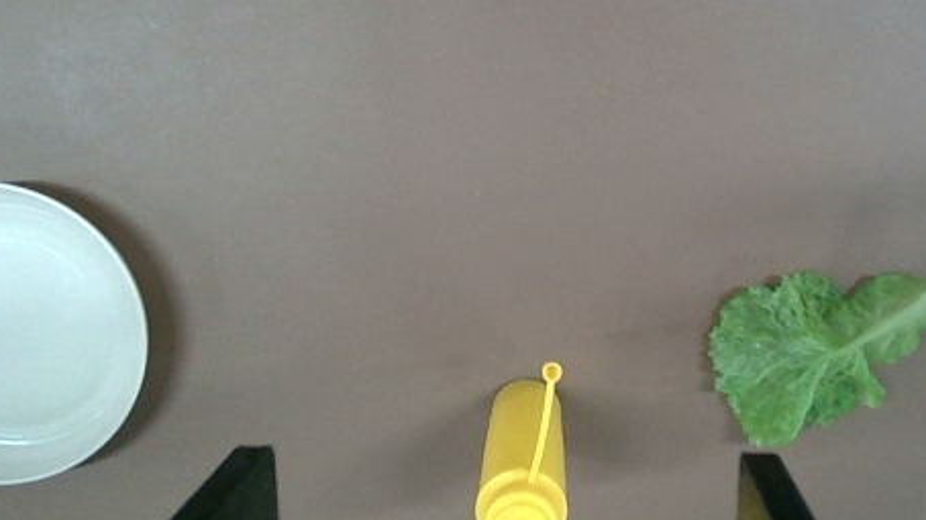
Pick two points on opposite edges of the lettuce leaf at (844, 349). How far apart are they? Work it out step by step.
Real size ≈ 10.4 cm
Edges: (810, 272), (869, 407)
Size in pixels = √((869 − 810)² + (407 − 272)²) = 147 px
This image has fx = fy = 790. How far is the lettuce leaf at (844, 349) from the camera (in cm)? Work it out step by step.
Distance = focal length × real size ÷ size in pixels = 790 × 10.4 ÷ 147 = 55.9 cm
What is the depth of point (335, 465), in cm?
54.6
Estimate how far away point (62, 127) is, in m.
0.51
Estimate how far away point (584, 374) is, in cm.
54.7
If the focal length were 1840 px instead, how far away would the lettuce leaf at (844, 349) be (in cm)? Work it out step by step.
Distance = focal length × real size ÷ size in pixels = 1840 × 10.4 ÷ 147 = 130.2 cm
